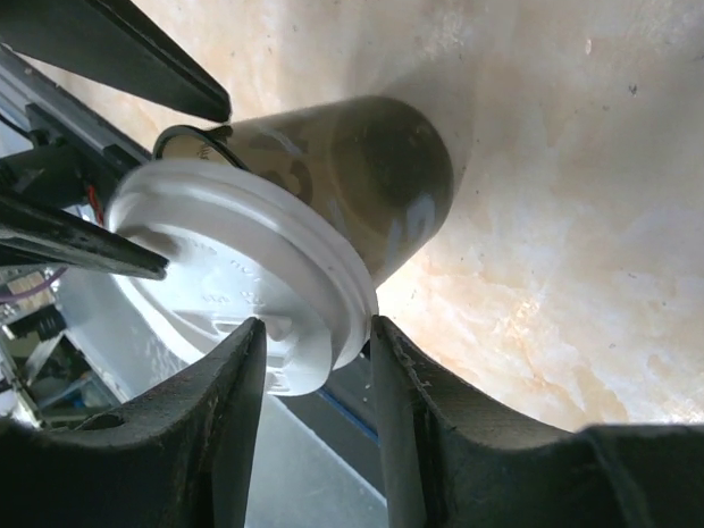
1. Left or right of the claw is the white lid?
left
2. From the camera, how far is the white lid? Spell it out.
twelve centimetres
